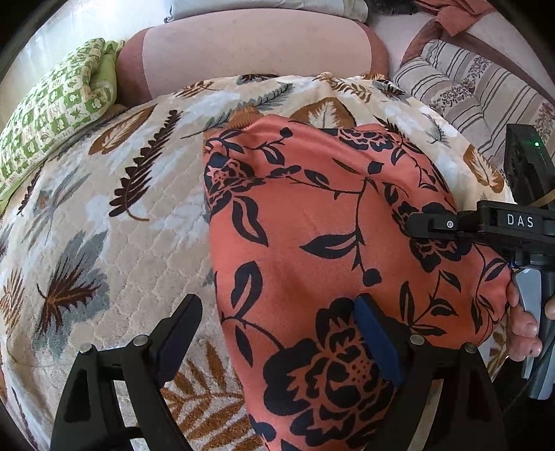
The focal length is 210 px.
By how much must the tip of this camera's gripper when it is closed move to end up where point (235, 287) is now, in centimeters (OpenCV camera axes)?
(-2.1, -0.9, -2.4)

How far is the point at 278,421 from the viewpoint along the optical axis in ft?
0.225

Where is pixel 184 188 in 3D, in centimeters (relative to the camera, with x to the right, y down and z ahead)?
(-9.8, -5.4, 20.8)

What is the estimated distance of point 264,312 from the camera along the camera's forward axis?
0.098 metres

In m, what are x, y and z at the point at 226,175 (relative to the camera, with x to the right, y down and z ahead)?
(-0.038, -0.049, 0.155)

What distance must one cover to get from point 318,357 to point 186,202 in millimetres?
182

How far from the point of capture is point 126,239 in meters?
0.174

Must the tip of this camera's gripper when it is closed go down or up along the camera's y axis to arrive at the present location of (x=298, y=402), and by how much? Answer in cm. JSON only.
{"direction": "down", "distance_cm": 3.7}

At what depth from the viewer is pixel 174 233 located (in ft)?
0.590

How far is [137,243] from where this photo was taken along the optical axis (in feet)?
0.567

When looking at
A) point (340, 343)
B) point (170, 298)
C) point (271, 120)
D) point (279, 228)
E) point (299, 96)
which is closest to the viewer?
point (340, 343)

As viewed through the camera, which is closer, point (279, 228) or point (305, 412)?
point (305, 412)

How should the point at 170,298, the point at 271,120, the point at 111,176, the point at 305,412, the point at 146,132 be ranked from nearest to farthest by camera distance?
the point at 305,412 → the point at 170,298 → the point at 271,120 → the point at 111,176 → the point at 146,132

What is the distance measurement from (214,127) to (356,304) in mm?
289

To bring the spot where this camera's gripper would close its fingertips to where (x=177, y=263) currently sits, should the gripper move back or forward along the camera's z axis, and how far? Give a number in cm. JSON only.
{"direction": "forward", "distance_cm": 3.5}

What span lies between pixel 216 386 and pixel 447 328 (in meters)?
0.155

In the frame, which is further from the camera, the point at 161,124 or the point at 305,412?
the point at 161,124

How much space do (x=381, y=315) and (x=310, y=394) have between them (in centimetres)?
4.8

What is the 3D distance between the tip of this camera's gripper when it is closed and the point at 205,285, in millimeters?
61

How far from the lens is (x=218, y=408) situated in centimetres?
10.7

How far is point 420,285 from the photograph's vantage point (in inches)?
4.36

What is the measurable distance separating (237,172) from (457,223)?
16.8cm

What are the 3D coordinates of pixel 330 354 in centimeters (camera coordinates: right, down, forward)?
(2.6, 5.5, 8.9)

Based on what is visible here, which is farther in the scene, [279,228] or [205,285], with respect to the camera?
[205,285]

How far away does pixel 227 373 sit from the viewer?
0.123m

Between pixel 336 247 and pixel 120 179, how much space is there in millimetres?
272

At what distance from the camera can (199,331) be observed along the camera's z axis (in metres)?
0.137
